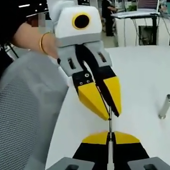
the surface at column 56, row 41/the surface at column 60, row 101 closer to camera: The surface at column 56, row 41.
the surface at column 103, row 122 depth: 9 in.
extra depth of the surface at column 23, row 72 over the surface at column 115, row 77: 5 in.
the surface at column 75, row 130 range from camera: 9 in.
